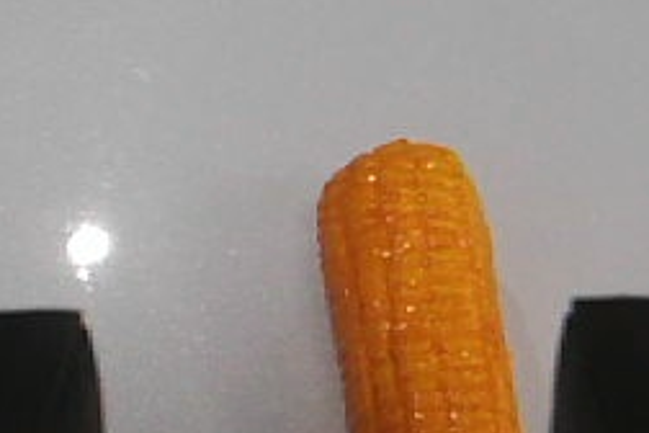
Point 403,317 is 1.7 inches above the table.
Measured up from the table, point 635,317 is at 8.5 inches.
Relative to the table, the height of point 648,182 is 0.0 inches.
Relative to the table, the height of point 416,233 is 1.7 inches.
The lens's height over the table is 12.5 inches.
